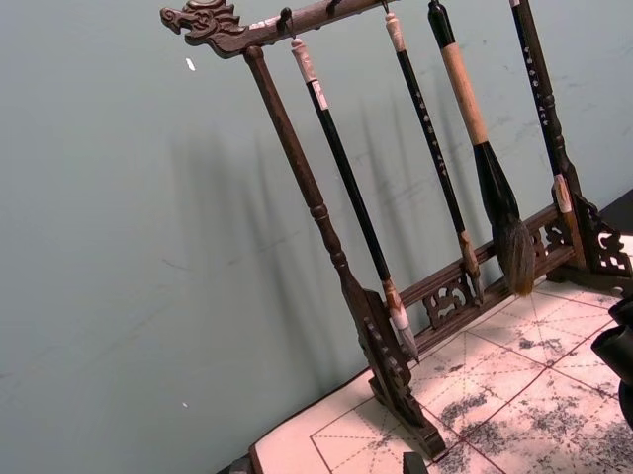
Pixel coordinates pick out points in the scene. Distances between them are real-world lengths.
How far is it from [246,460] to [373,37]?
41.0cm

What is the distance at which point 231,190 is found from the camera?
356mm

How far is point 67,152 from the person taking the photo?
308 millimetres

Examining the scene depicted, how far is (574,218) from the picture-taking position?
1.117ft

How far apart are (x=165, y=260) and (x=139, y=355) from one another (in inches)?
3.50

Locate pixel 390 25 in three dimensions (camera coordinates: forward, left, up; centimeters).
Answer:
(30.2, -5.6, 16.1)

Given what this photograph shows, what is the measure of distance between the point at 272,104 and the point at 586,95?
439 millimetres

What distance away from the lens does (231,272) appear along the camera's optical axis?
1.199 ft

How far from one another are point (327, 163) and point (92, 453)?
34.1cm

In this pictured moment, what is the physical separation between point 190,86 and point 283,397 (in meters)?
0.310

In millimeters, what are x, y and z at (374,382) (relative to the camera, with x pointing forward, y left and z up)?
(315, -46, -123)

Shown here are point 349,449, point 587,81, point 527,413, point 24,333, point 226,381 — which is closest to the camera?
point 527,413

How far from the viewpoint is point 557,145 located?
0.327 meters

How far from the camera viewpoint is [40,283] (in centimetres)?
31.3

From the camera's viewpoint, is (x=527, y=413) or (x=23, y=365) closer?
(x=527, y=413)

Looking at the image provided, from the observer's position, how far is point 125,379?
34.5 cm

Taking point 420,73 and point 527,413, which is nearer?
point 527,413

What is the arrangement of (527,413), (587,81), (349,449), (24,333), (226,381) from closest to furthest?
(527,413) → (349,449) → (24,333) → (226,381) → (587,81)

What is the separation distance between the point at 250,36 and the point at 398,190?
223 millimetres

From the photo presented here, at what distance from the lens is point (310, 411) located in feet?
1.116

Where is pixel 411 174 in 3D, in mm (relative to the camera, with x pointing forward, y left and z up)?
(415, -100, 61)

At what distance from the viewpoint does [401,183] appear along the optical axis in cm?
41.3
